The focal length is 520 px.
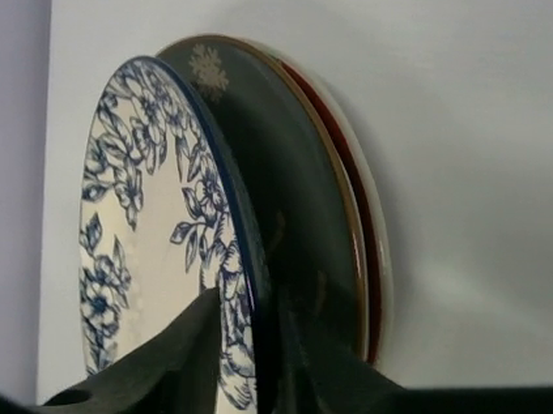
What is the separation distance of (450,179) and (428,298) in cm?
4.2

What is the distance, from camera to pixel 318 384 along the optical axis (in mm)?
77

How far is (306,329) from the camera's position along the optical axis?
10.6 centimetres

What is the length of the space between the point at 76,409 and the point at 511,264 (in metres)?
0.14

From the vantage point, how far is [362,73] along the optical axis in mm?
199

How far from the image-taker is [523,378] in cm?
15.5

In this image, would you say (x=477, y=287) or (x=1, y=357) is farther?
(x=1, y=357)

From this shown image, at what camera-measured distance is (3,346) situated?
528 mm

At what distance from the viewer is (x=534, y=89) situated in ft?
0.50

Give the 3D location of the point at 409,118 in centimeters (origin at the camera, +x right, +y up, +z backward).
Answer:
(4.7, 3.1, -18.4)

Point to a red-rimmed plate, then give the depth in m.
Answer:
(371, 268), 0.157 m

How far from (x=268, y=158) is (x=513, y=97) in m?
0.08

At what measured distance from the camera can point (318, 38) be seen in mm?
216

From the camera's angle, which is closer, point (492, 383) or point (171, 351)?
point (171, 351)

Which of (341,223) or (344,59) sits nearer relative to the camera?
(341,223)

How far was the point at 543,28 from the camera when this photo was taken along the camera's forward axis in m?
0.15

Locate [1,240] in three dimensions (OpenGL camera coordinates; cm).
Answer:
(-26.9, -3.3, -49.7)

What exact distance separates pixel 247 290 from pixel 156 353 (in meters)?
0.05

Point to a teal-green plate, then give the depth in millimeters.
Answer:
(305,216), 167 millimeters
